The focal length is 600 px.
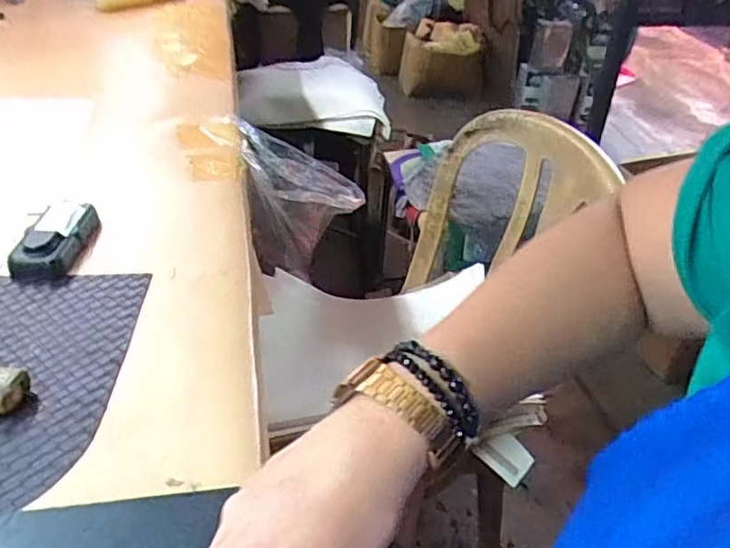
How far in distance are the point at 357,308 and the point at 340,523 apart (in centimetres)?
86.3

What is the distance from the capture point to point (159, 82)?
123.9cm

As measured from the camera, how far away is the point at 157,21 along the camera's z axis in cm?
118.8

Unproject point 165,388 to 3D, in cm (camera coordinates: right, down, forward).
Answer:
(-15.4, 8.8, 47.2)

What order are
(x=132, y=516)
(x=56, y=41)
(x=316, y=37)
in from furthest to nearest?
(x=316, y=37) → (x=56, y=41) → (x=132, y=516)

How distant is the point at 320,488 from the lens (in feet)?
0.886

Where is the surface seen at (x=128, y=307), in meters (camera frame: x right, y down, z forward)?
(-0.207, 0.030, 0.539)

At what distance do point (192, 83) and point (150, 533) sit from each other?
0.806 m

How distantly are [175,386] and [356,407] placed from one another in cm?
23.2

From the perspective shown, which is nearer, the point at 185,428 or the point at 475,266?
the point at 185,428

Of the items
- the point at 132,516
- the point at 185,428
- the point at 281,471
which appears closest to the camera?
the point at 281,471

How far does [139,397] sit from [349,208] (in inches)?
18.36

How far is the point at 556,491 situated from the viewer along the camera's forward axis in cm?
128.6

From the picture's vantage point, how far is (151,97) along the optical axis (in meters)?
1.267

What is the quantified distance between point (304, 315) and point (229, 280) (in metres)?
0.500

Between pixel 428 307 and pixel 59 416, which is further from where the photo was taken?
pixel 428 307

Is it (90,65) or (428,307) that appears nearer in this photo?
(428,307)

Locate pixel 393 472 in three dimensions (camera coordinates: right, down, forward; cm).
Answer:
(1.3, 9.1, 27.5)

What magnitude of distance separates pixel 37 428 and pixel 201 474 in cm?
12.9

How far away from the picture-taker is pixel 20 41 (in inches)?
49.54

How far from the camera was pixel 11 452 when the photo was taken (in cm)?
42.4

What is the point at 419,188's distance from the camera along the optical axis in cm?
112.8

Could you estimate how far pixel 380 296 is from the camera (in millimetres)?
1158
